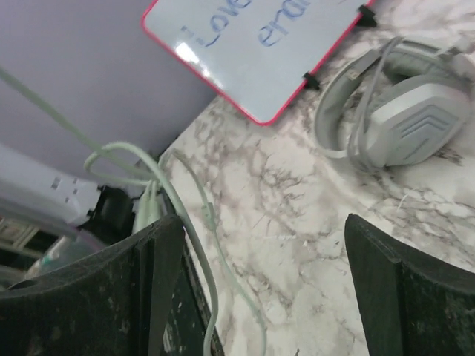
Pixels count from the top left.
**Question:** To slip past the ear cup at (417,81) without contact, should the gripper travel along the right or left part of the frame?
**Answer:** left

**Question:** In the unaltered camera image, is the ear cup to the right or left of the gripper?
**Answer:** right

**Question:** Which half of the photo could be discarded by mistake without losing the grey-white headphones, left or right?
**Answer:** left

